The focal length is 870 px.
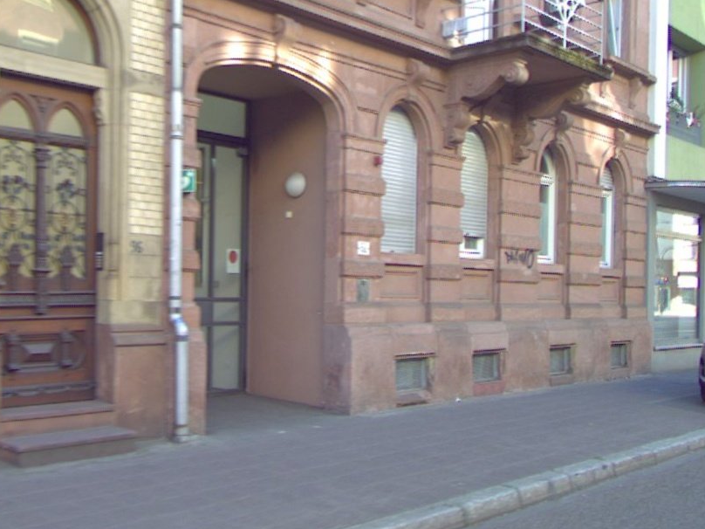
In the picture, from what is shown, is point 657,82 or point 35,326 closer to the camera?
point 35,326

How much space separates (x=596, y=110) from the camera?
50.7 feet

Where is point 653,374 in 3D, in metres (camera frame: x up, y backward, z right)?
(-1.82, -16.16, 4.95)

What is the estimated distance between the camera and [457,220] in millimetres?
12165

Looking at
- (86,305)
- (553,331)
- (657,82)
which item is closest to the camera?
(86,305)

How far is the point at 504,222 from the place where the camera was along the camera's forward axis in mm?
13227

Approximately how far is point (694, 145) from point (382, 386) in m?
10.9

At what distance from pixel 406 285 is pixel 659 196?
25.9 ft

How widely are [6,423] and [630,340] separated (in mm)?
12548

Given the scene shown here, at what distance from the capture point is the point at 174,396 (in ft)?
25.7

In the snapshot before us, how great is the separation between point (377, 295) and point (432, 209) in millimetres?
1659

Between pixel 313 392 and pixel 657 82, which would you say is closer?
pixel 313 392

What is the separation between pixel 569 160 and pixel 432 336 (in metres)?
5.48

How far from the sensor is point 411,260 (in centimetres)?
1146

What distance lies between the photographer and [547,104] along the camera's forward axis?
1314 cm

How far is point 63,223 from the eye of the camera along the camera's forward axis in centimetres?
740

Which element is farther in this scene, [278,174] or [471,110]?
[471,110]

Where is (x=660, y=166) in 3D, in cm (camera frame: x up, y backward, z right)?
(171, -1746, 542)

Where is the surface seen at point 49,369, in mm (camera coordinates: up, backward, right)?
(-884, -7187, -2619)

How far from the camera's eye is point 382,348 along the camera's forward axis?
34.5ft

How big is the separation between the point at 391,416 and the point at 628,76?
931cm

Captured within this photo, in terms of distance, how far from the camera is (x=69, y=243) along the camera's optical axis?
7345mm

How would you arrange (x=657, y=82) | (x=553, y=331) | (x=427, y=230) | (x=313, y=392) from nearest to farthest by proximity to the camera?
1. (x=313, y=392)
2. (x=427, y=230)
3. (x=553, y=331)
4. (x=657, y=82)
